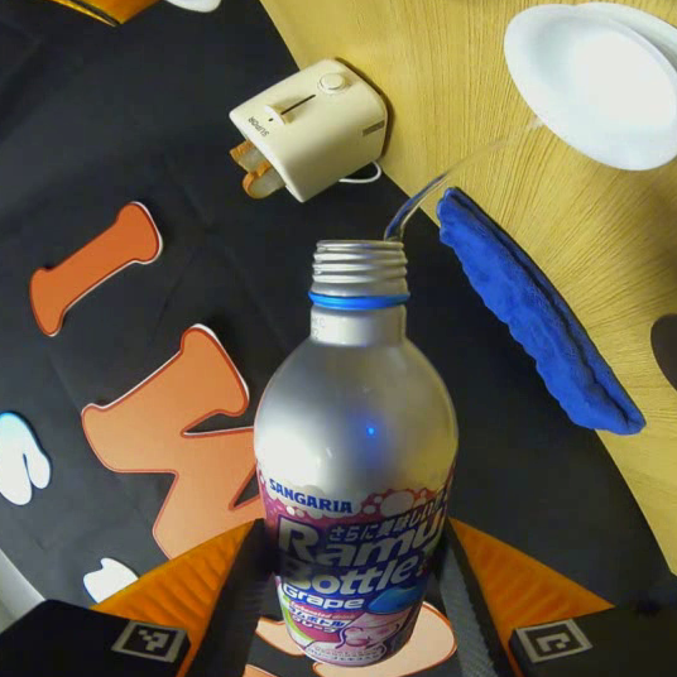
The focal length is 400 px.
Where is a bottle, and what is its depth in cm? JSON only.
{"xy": [354, 412], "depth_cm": 9.6}
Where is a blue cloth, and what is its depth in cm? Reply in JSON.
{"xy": [517, 292], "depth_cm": 40.7}
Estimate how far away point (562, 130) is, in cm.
12.6
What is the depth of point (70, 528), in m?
0.607
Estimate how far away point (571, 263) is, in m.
0.312
